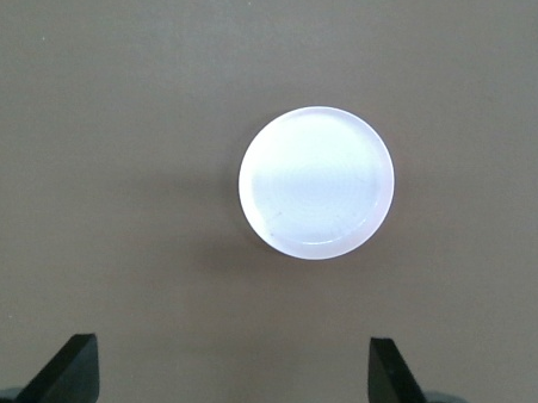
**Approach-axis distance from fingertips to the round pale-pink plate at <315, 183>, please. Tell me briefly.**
The round pale-pink plate at <315, 183>: 0.402 meters.

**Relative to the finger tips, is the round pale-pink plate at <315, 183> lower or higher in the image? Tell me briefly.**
In the image, the round pale-pink plate at <315, 183> appears higher than the finger tips.

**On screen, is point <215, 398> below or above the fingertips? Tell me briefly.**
In the image, point <215, 398> is below the fingertips.

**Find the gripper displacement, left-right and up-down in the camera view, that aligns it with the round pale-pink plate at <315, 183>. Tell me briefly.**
0.073 meters right and 0.010 meters up, then it's aligned.

